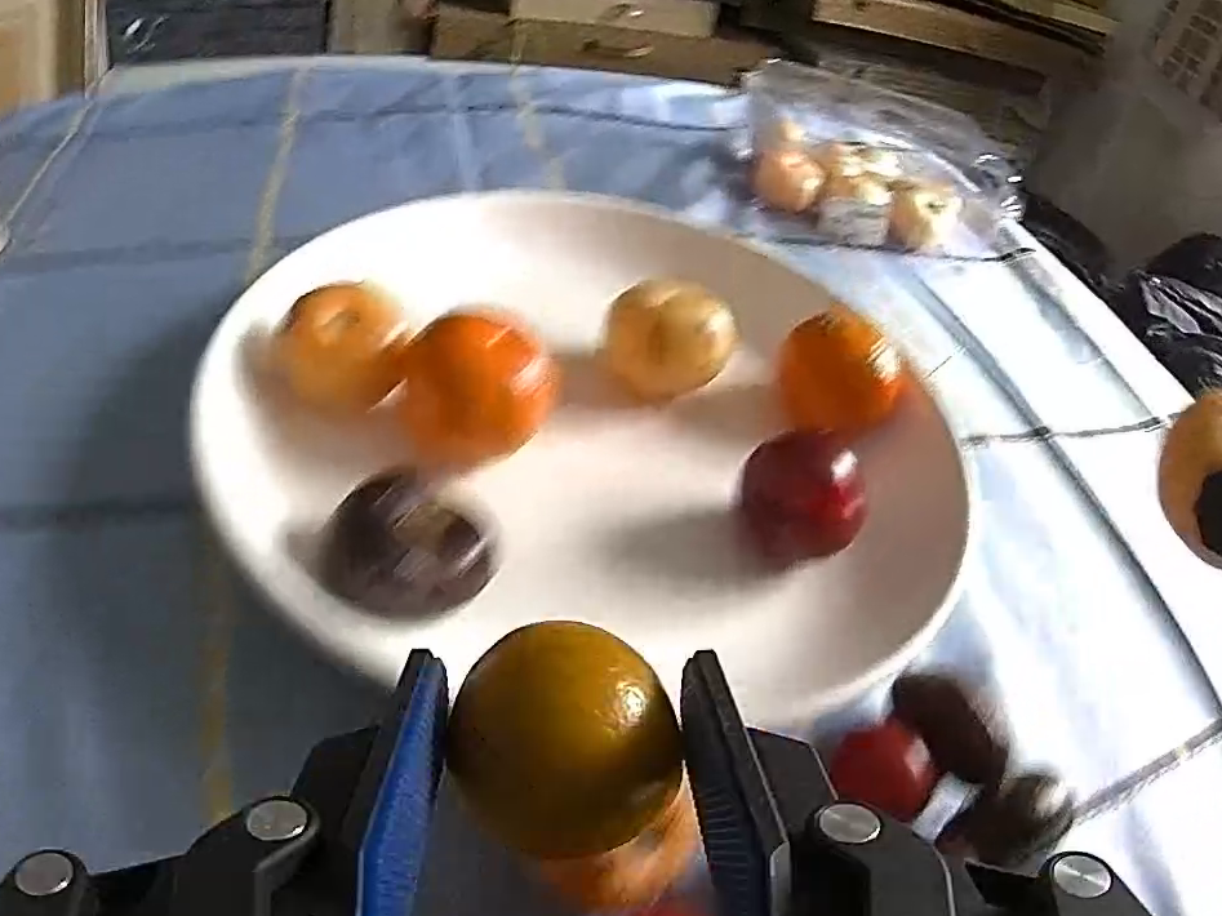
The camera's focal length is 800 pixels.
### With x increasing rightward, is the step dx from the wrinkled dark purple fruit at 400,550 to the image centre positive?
yes

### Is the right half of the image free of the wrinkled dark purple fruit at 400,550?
yes

